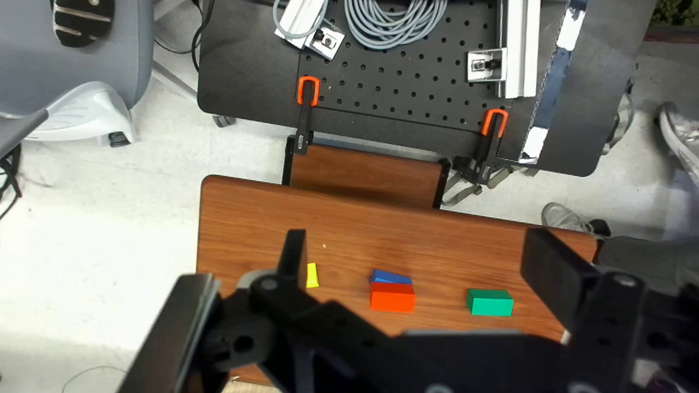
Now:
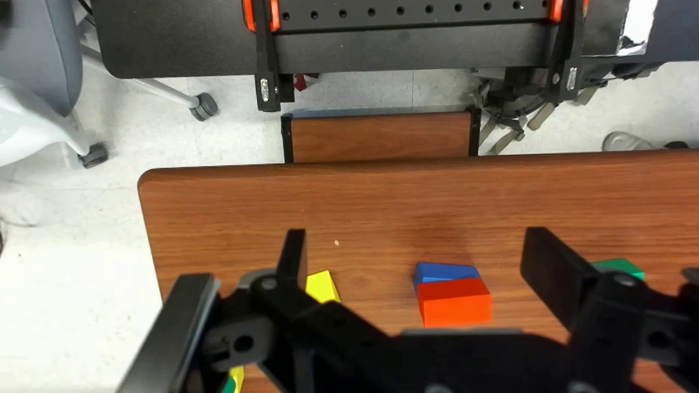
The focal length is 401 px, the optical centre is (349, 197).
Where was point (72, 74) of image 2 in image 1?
[142, 82]
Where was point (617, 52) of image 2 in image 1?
[518, 160]
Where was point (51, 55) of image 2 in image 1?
[130, 66]
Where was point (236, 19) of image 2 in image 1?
[289, 92]
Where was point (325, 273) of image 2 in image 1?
[312, 264]
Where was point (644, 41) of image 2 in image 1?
[536, 157]
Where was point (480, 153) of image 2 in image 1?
[444, 198]
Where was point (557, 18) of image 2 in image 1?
[484, 133]
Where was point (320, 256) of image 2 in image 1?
[311, 253]
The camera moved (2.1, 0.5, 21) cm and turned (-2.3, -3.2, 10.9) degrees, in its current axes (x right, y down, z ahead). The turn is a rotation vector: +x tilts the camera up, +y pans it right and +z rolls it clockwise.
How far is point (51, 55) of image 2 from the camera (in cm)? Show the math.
In image 1: (130, 66)
Lens distortion: small
Without the rotation = (130, 66) rotated by (2.3, 3.2, -10.9) degrees = (134, 93)
Disparity in x = 134 − 51 = 83 px
Pixels from centre = 134 − 349 = -215 px
Depth = (focal length × move right − pixels from centre × move ahead) ÷ disparity = (401 × 2.1 − (-215) × 21) ÷ 83 = (842.1 − (-4515)) ÷ 83 = 5357.1 ÷ 83 = 64.5 cm
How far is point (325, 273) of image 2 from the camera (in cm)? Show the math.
In image 1: (312, 264)
Lens distortion: small
Without the rotation = (312, 264) rotated by (2.3, 3.2, -10.9) degrees = (346, 251)
Disparity in y = 251 − 273 = -22 px
Pixels from centre = 251 − 197 = 54 px
Depth = (focal length × move down − pixels from centre × move ahead) ÷ disparity = (401 × 0.5 − 54 × 21) ÷ (-22) = (200.5 − 1134) ÷ (-22) = -933.5 ÷ (-22) = 42.4 cm
